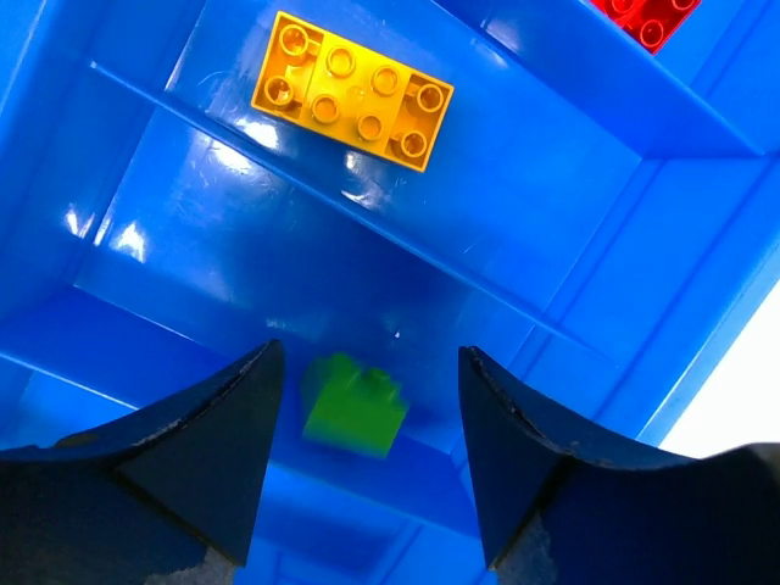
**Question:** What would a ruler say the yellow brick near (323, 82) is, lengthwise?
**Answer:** Roughly 63 millimetres.

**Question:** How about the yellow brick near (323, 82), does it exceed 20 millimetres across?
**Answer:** Yes.

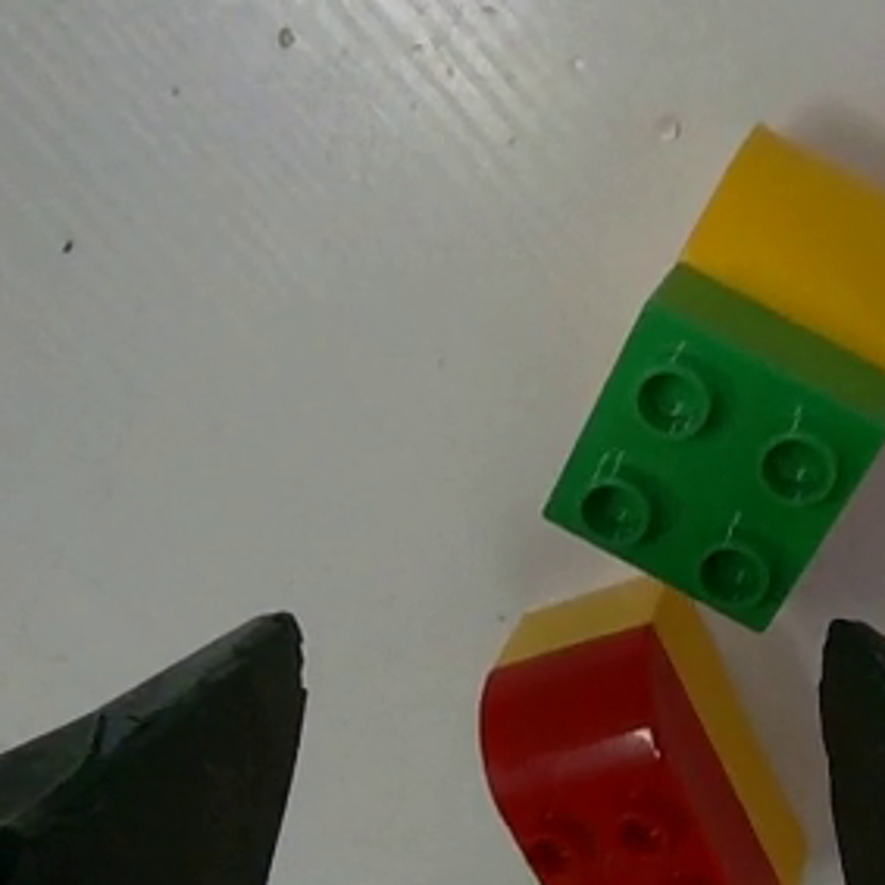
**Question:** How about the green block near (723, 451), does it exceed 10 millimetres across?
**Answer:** Yes.

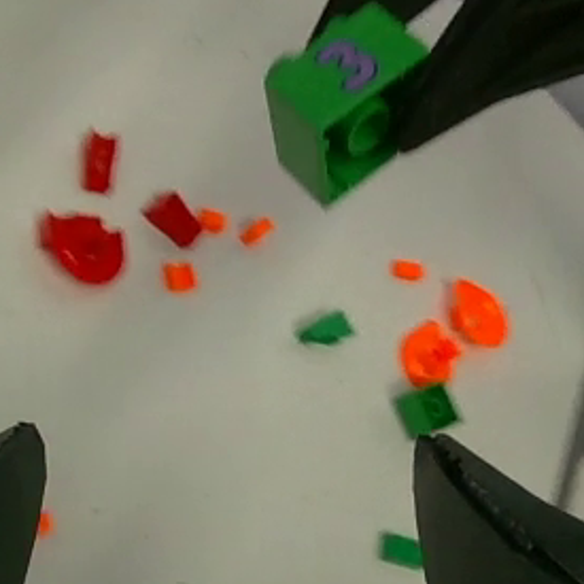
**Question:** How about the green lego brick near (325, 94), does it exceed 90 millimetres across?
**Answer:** No.

